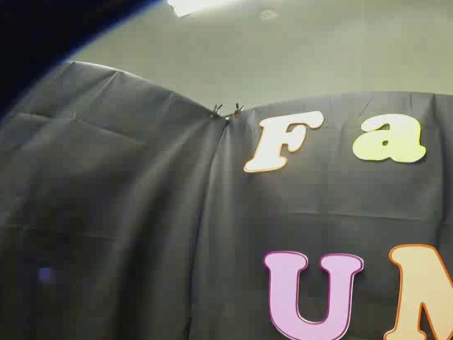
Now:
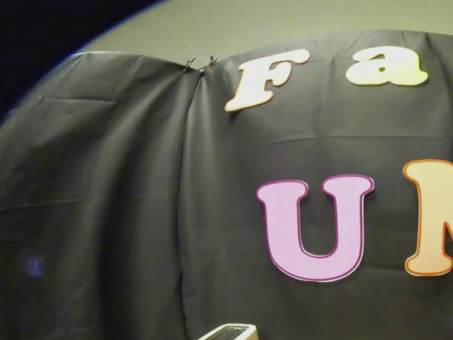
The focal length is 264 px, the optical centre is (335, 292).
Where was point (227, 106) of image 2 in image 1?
[246, 167]
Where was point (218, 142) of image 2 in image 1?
[235, 200]
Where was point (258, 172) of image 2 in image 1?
[267, 239]
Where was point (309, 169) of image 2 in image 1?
[310, 243]
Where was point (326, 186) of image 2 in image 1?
[323, 262]
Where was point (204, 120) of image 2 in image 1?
[225, 176]
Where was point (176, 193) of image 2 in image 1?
[194, 245]
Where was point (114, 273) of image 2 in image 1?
[132, 309]
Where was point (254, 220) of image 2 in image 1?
[260, 282]
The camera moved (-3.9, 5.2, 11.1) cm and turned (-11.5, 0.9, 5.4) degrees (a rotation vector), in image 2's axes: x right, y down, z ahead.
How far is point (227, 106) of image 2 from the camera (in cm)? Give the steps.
Match in image 1: (246, 167)
Lens distortion: too large to triangulate
Depth by eye: about 61.0 cm
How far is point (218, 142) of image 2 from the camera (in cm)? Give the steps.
Match in image 1: (235, 200)
Lens distortion: too large to triangulate
Depth by eye: about 65.0 cm
